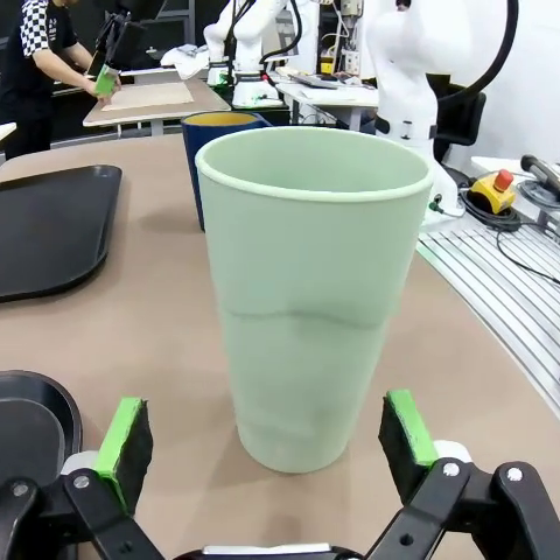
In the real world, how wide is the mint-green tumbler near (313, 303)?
Somewhere near 2.9in.
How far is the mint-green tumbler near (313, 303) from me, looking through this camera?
The camera is 5.4in from the mint-green tumbler near (313, 303).
